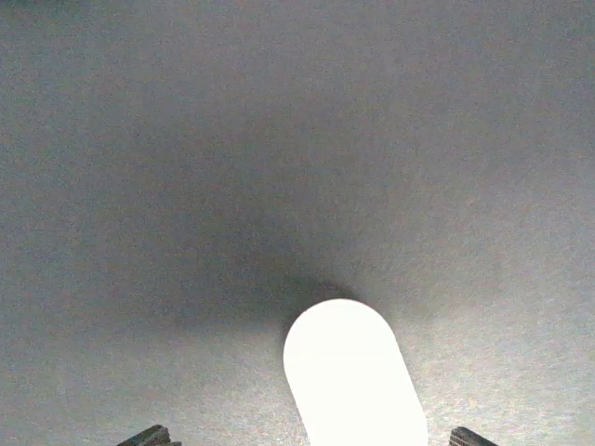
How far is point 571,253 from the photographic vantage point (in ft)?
0.512

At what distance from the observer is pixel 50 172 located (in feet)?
0.532

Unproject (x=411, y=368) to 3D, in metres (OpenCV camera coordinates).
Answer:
(0.044, 0.056, 0.155)

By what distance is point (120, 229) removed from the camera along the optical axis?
0.160 metres

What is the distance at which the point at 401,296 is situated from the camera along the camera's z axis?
0.156 metres

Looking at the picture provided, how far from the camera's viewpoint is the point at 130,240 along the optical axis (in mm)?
160

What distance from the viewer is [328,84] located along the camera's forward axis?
16.2 cm

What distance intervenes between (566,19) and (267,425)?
20.2 centimetres

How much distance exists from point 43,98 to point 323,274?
0.132 m

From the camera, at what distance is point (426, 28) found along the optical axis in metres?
0.163

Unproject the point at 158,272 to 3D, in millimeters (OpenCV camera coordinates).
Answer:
(-54, 19, 159)

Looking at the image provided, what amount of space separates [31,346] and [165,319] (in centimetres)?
5.3

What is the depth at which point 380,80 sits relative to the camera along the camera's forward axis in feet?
0.530

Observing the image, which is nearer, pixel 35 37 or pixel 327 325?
pixel 327 325

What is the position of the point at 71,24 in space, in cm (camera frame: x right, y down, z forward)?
(-9.1, -8.0, 16.5)

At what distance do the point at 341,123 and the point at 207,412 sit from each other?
0.124 meters

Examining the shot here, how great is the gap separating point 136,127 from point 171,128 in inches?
0.55

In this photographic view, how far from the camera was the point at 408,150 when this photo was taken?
0.524 ft

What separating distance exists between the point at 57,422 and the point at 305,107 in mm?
156
